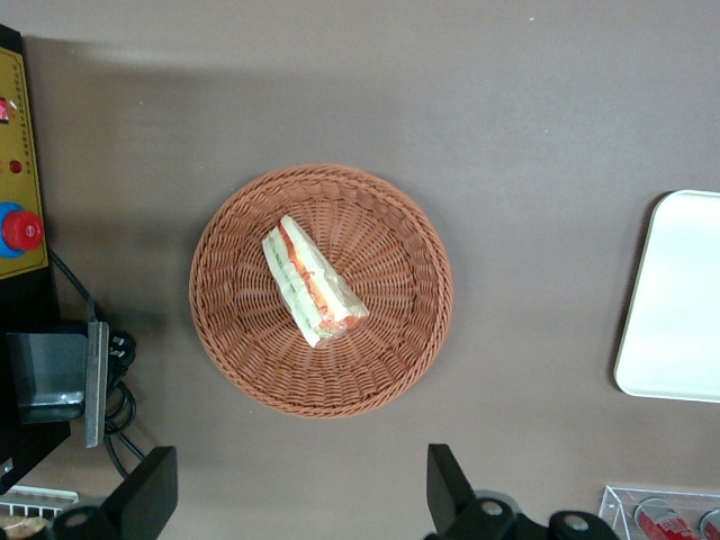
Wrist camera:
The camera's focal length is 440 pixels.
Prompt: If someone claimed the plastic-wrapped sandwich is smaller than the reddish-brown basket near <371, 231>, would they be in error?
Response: no

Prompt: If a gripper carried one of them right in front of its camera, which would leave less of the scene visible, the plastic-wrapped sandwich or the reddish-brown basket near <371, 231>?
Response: the reddish-brown basket

